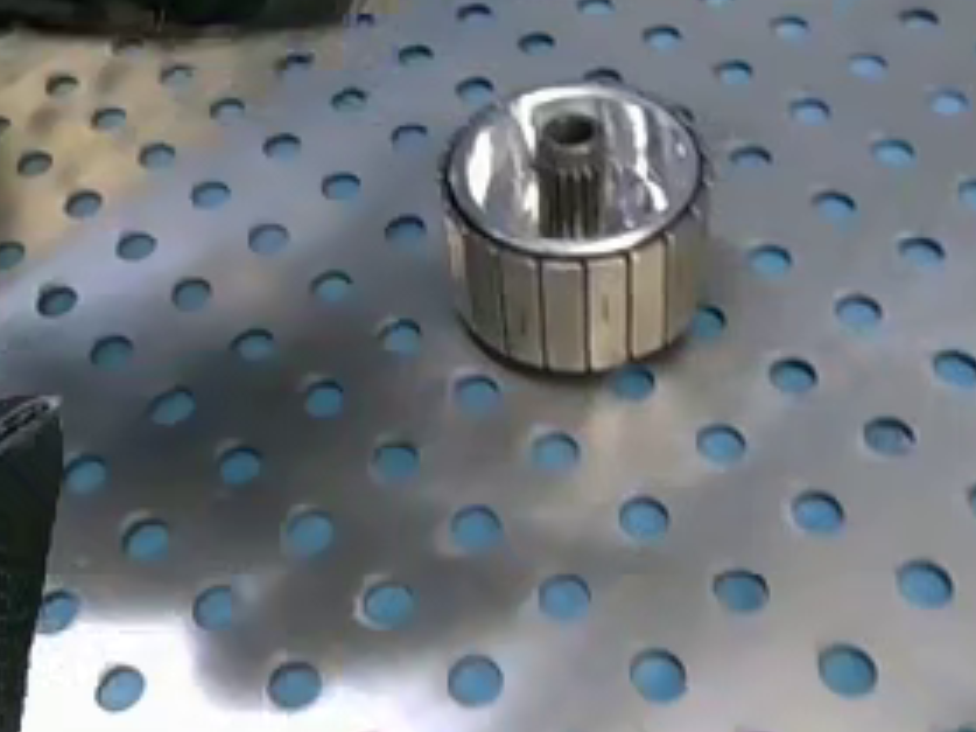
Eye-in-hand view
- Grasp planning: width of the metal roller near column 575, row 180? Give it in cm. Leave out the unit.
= 3.2
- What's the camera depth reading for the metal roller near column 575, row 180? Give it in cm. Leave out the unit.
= 17.7
